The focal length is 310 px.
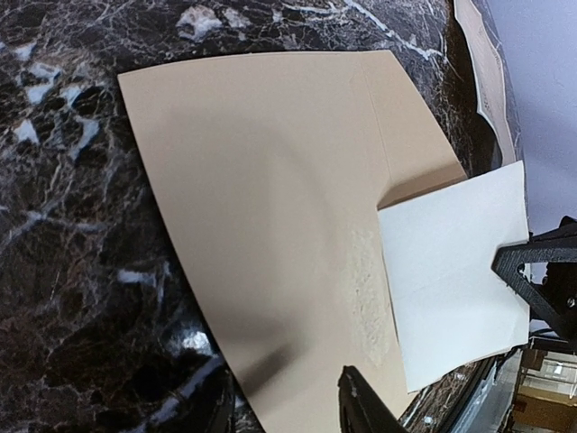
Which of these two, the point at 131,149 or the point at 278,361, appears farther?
the point at 278,361

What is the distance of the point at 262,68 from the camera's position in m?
0.101

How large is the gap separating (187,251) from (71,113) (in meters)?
0.051

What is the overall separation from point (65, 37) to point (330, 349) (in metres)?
0.145

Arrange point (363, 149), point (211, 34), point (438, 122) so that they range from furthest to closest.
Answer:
1. point (438, 122)
2. point (363, 149)
3. point (211, 34)

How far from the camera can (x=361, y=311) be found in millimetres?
132

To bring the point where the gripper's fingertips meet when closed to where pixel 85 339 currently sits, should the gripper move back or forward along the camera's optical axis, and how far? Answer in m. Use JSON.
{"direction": "back", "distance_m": 0.025}

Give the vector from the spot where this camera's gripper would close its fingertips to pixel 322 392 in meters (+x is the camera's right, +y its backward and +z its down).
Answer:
(0.016, -0.027, 0.022)

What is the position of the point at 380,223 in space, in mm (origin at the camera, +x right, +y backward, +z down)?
(46, -139, 3)

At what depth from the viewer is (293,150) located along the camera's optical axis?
10.8 centimetres

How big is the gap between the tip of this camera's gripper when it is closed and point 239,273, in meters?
0.040

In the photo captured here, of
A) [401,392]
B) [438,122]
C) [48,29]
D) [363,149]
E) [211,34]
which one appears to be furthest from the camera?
[438,122]

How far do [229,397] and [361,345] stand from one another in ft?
0.257

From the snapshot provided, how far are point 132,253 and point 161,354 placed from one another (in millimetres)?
32

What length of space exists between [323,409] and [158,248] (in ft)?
0.336

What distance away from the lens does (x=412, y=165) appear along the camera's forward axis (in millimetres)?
158

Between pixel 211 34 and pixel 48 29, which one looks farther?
pixel 211 34

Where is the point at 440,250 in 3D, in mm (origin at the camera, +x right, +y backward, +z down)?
(84, -147, 17)

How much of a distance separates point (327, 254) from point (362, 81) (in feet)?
0.272

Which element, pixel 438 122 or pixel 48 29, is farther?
pixel 438 122

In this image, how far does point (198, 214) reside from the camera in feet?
0.289

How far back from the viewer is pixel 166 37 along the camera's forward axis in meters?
0.080

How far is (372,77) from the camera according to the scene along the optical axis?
139mm

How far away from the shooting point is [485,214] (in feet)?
0.467

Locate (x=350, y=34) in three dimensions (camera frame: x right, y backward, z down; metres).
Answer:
(0.034, -0.132, -0.090)

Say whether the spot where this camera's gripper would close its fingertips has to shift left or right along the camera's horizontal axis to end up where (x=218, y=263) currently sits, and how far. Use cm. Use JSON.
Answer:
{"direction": "left", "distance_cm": 2.1}

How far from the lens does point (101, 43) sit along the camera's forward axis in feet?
0.222
